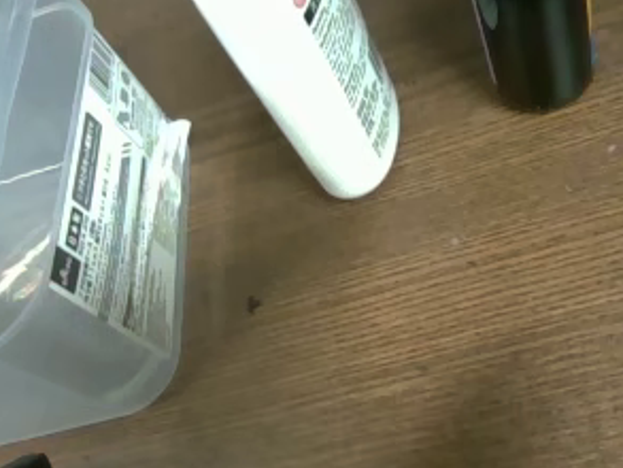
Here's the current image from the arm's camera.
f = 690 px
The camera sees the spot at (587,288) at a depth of 18.8 cm.
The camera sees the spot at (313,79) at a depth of 18.7 cm.
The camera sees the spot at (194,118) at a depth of 28.7 cm.
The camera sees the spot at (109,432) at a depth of 23.0 cm.
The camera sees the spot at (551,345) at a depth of 18.4 cm.
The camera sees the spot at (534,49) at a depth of 19.8 cm.
